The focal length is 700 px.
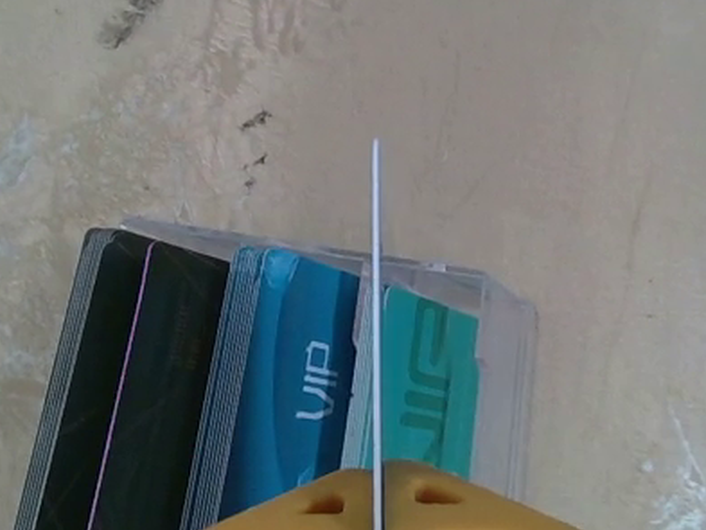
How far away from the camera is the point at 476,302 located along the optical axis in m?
0.216

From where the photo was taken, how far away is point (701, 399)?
21.8 centimetres

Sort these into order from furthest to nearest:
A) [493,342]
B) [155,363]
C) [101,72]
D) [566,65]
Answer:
[101,72], [566,65], [493,342], [155,363]

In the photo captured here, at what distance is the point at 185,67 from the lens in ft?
0.892

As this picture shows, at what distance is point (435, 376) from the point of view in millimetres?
198

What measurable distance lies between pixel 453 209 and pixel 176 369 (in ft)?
0.377

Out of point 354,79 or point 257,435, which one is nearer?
point 257,435

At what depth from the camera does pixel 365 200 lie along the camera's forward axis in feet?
0.815

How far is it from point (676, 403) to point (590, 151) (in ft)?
0.290

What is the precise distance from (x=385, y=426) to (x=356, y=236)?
8.1cm

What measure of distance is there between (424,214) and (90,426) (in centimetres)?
12.9

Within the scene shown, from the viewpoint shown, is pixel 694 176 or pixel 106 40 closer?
pixel 694 176

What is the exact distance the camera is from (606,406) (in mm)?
221

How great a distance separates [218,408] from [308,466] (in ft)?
0.097

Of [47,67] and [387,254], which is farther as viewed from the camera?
[47,67]

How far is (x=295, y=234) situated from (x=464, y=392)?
0.083 meters

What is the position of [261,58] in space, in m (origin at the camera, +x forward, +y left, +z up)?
(0.268, 0.035, 0.080)

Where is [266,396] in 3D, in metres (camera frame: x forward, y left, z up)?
(0.178, 0.022, -0.033)

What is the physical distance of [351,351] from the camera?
0.198 meters

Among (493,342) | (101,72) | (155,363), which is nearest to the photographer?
(155,363)

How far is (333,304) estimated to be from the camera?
0.638 feet

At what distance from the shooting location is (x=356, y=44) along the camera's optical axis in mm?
264

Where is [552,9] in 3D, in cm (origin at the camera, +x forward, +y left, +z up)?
(25.7, -7.5, 9.6)
